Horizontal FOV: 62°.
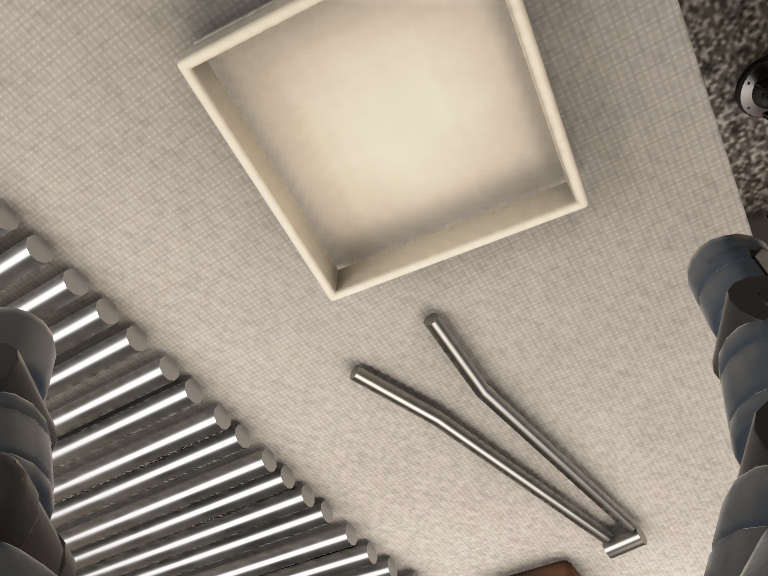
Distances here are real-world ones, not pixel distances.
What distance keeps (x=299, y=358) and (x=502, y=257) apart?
0.441 feet

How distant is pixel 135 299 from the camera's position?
14.16 inches

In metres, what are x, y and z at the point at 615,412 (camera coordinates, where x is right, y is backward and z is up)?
(0.146, -0.406, -0.078)

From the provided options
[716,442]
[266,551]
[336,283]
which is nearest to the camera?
[336,283]

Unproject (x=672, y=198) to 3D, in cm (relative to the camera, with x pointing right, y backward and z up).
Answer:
(14.1, -31.6, 4.4)

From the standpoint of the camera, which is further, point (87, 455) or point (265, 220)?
point (87, 455)

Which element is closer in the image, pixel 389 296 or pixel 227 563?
pixel 389 296

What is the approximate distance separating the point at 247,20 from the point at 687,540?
471 mm

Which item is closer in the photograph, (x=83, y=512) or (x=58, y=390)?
(x=58, y=390)

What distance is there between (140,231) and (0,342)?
0.738 feet

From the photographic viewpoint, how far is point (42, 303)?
0.343 metres

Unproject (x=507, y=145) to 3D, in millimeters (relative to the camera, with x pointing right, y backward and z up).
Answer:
(57, -297, 65)

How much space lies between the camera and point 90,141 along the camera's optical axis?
0.997 feet

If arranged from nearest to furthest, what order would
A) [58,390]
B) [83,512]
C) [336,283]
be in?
[336,283], [58,390], [83,512]

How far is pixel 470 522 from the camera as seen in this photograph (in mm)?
479

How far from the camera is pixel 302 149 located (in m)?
0.300

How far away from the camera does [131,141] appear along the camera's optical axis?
0.995 ft

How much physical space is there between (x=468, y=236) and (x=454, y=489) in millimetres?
227

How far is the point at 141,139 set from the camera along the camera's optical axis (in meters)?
0.303

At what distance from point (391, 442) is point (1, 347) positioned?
0.332 metres

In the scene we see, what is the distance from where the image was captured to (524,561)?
0.508 meters

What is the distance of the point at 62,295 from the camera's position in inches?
13.35

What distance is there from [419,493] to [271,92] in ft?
0.985
